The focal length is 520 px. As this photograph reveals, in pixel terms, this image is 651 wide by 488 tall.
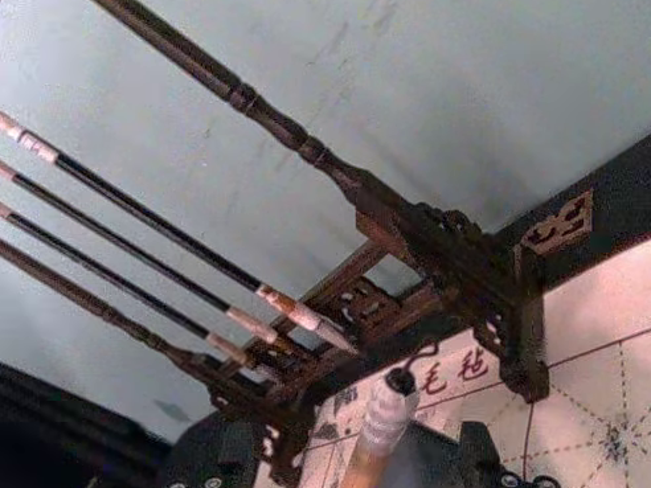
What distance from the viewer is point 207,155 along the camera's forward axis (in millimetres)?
438

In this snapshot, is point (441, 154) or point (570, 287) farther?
point (441, 154)

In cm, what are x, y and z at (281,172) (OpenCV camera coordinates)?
(-3.6, -5.8, 42.9)

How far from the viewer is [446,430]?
0.303 meters

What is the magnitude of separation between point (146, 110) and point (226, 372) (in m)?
0.220

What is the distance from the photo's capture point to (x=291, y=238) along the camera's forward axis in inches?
18.99

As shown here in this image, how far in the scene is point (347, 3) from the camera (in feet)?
1.042

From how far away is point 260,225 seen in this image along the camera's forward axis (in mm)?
483

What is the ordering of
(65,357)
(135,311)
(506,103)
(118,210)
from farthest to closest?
(65,357)
(135,311)
(118,210)
(506,103)

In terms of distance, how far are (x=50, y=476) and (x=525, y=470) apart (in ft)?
3.044

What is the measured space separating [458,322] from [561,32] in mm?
192

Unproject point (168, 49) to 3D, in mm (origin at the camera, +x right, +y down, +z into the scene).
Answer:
(-70, -87, 238)

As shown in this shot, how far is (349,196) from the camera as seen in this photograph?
0.865 ft

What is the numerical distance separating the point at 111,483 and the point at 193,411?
0.767 feet

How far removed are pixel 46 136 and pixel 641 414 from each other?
0.493 m

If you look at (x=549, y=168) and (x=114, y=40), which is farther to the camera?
(x=114, y=40)

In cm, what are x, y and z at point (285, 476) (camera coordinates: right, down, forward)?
(-3.4, 19.5, 42.5)

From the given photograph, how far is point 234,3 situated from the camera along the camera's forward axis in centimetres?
33.6

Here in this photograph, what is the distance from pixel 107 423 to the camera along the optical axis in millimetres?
963

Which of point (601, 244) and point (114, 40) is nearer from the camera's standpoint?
point (601, 244)

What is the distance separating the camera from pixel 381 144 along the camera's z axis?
1.252 feet

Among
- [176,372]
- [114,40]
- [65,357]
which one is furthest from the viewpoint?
[65,357]

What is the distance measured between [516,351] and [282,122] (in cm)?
16.3
